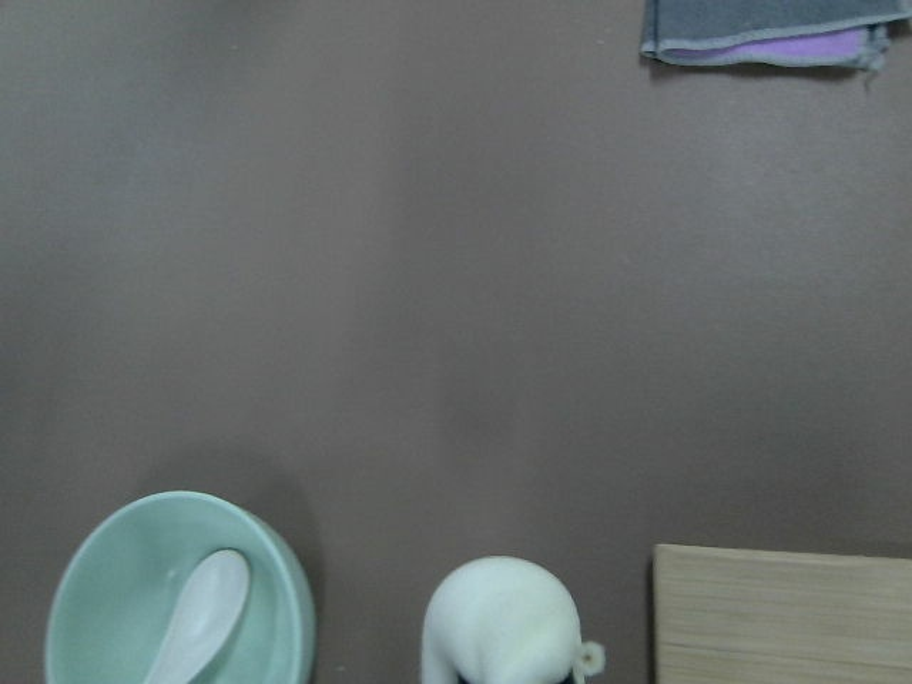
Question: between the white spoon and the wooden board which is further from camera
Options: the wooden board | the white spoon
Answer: the white spoon

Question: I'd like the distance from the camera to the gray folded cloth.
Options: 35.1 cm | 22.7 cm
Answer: 35.1 cm

